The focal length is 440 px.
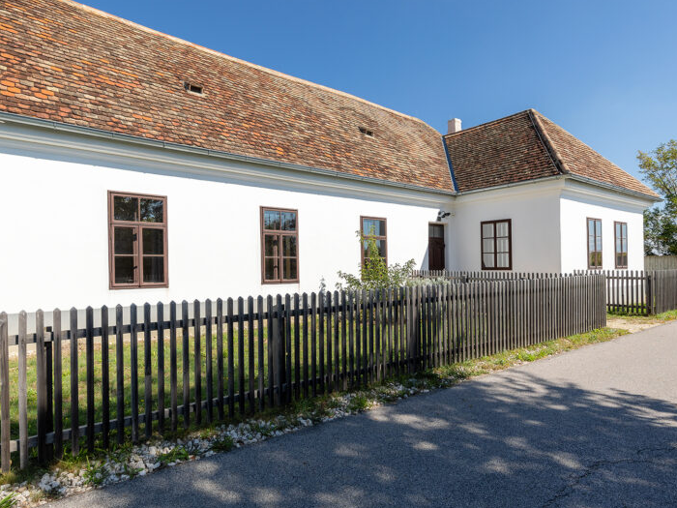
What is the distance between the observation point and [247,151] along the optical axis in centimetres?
1133

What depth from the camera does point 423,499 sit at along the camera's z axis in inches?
130

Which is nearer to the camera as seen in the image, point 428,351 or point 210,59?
point 428,351

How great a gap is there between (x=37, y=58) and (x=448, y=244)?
13757mm

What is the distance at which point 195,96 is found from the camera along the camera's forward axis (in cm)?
1206

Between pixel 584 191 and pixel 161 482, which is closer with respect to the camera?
pixel 161 482

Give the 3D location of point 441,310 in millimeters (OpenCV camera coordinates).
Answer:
(1641, 887, 7097)

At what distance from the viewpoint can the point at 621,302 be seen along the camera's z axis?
13807mm

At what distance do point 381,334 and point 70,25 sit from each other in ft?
37.3

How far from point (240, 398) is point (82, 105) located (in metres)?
7.70

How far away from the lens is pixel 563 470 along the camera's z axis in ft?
12.2

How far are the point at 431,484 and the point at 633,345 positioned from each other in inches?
289

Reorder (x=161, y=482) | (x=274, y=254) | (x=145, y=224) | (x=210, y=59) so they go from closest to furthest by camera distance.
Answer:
(x=161, y=482) → (x=145, y=224) → (x=274, y=254) → (x=210, y=59)

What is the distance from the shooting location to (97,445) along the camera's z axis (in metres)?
4.18

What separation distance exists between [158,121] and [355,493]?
9.50 m

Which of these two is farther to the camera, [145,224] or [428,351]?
[145,224]

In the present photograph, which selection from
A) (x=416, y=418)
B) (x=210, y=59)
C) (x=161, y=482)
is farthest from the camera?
(x=210, y=59)

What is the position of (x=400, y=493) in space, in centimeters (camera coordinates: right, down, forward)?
(47, 179, 338)

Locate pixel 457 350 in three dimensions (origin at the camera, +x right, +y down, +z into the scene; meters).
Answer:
(1.97, 1.59, 7.38)

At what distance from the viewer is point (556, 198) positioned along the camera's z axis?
1419 cm

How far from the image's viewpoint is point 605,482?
354 centimetres

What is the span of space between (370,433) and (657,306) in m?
12.4

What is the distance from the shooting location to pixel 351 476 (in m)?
3.66
